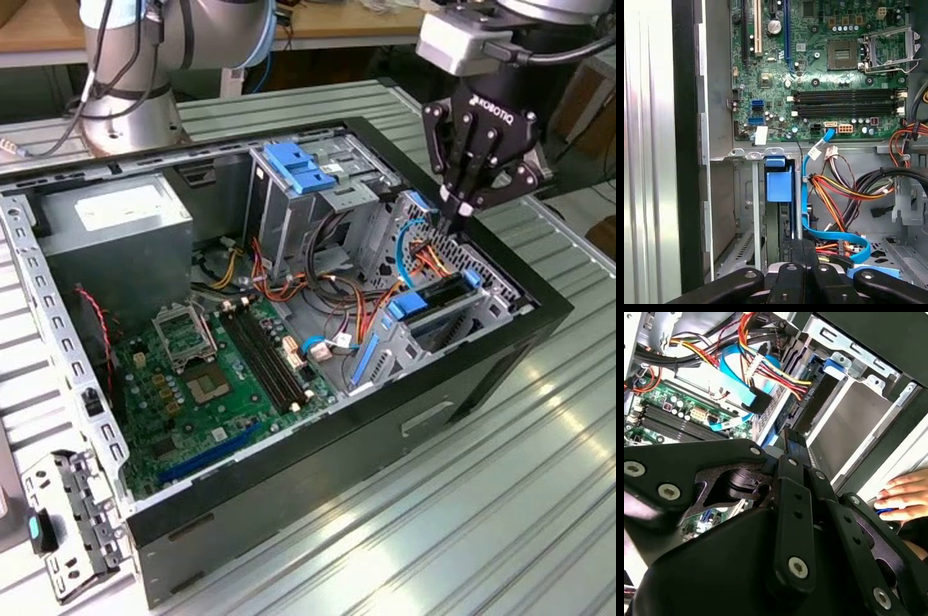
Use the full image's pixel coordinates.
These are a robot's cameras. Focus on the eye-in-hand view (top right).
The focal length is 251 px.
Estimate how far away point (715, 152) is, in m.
0.308
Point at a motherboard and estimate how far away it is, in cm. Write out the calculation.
Location: (836, 70)
Endpoints: (732, 70), (904, 70)
Span in the image = 904 - 732 = 172 px
Physical span ≈ 24.2 cm
Depth = focal length * physical span / span in the image = 251 * 24.2 / 172 = 35.3 cm
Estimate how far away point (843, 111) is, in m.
0.348
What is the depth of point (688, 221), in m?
0.214
